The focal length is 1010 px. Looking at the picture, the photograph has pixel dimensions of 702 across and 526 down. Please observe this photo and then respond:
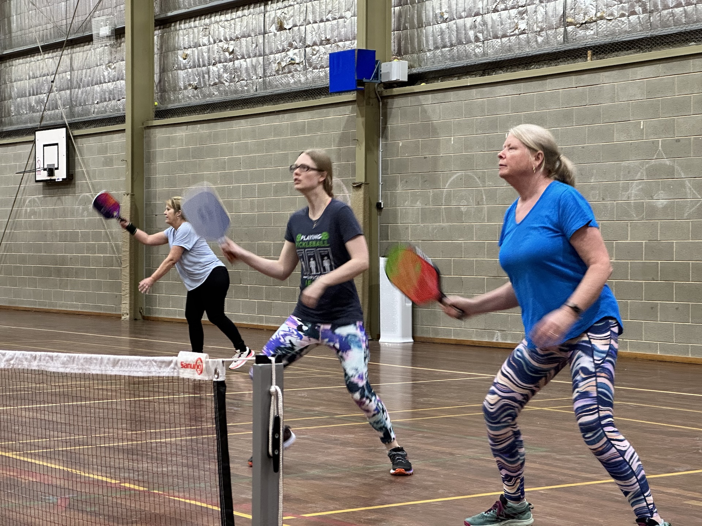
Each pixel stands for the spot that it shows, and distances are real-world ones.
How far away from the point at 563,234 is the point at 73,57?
17.6 metres

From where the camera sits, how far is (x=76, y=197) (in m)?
19.3

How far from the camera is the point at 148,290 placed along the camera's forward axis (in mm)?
18172

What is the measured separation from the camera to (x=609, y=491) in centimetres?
482

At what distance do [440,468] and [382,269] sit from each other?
28.0ft

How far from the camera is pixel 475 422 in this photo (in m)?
6.98

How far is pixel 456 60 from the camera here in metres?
13.5

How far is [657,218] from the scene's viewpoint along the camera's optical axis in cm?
1112

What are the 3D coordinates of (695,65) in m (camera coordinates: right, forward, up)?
(3.65, 10.74, 2.10)

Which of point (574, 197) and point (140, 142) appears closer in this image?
point (574, 197)

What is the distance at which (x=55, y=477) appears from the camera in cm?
500

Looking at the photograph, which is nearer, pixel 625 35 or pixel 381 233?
pixel 625 35

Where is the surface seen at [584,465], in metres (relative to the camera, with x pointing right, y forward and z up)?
(1.26, 5.46, -1.10)

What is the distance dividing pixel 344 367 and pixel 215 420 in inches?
64.8

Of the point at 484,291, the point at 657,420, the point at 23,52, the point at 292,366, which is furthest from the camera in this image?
the point at 23,52

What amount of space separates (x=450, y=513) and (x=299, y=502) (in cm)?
68

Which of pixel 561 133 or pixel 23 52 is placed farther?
pixel 23 52

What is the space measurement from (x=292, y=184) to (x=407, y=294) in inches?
430

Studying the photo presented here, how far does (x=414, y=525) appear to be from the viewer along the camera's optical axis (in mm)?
4172

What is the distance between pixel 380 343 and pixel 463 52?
4.04m

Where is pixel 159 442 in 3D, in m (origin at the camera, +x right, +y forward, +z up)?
(-1.14, 6.05, -1.07)

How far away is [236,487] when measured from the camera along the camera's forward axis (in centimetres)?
485

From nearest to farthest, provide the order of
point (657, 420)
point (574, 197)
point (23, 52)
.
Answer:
1. point (574, 197)
2. point (657, 420)
3. point (23, 52)
